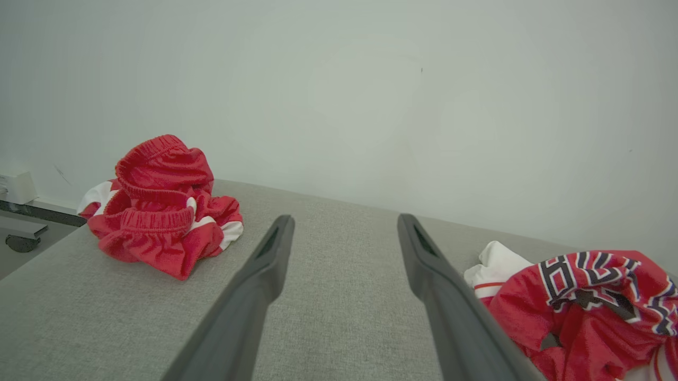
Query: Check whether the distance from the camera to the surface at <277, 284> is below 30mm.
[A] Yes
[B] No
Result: [B]
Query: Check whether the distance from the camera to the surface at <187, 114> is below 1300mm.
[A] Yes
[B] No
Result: [A]
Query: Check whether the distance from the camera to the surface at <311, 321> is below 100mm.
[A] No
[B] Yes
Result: [A]
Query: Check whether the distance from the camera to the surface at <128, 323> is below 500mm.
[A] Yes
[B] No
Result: [A]
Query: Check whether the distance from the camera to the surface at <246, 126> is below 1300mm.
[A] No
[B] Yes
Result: [B]
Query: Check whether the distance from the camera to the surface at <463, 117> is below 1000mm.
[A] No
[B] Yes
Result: [B]
